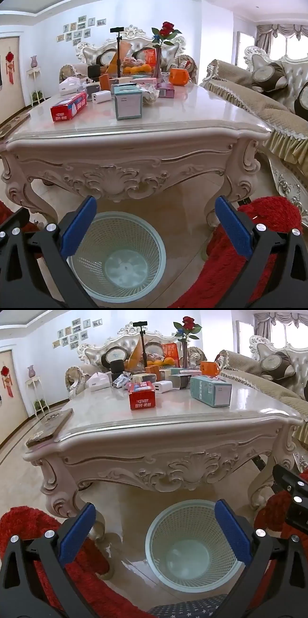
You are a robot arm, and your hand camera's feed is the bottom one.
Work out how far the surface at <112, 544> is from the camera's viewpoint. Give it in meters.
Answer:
0.527 meters.
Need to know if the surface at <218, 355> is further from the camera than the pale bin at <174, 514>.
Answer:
Yes.
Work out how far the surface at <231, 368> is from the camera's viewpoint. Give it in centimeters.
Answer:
115.1 centimeters.
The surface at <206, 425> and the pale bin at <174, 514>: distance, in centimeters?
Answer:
26.3 centimeters.
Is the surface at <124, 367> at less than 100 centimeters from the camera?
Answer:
Yes.
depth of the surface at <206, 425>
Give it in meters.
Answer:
0.218 meters.
